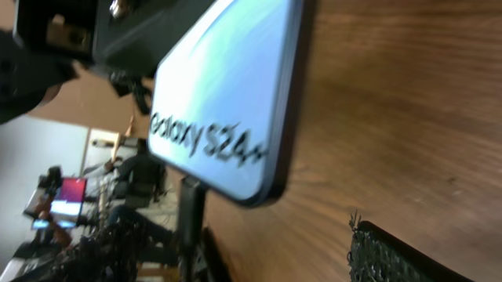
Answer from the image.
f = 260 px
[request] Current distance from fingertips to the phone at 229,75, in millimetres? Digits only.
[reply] 59
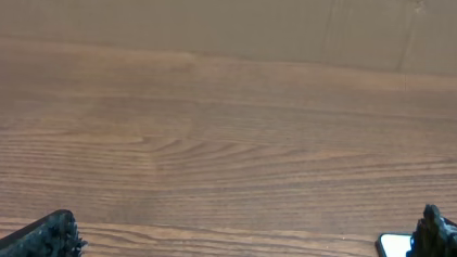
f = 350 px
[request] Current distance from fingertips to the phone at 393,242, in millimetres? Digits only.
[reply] 251
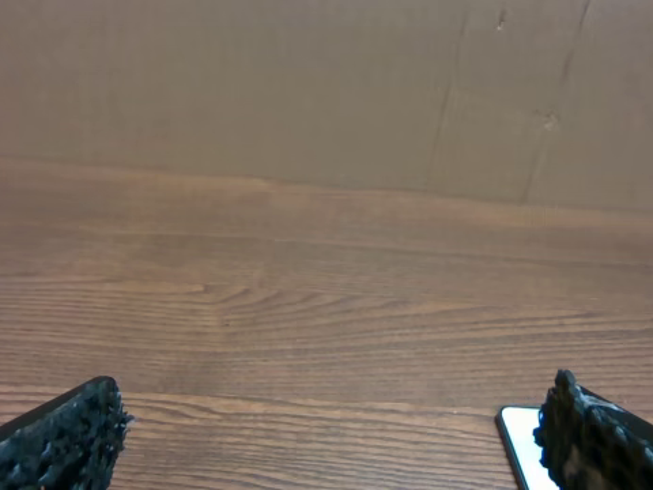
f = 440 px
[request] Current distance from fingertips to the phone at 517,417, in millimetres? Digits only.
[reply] 251
